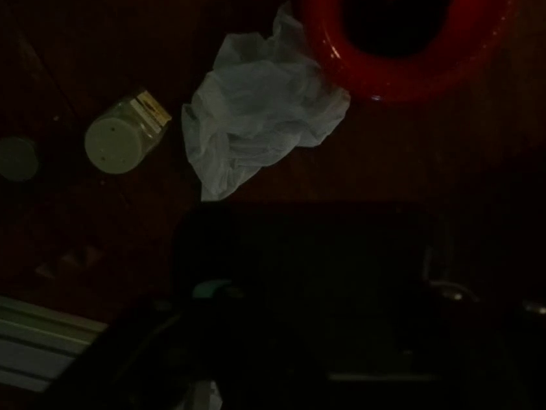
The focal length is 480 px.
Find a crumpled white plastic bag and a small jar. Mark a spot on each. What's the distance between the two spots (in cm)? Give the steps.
Crumpled white plastic bag: at (260, 109), depth ≈ 40.7 cm
Small jar: at (114, 144), depth ≈ 32.8 cm
Gap in the image plane ≈ 11.5 cm
Depth gap = 40.7 - 32.8 = 7.9 cm
Straight-line distance = sqrt(gap in the image plane^2 + depth gap^2) = sqrt(11.5^2 + 7.9^2) = 14.0 cm
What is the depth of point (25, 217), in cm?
46.7
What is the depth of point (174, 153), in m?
0.439
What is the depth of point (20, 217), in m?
0.468
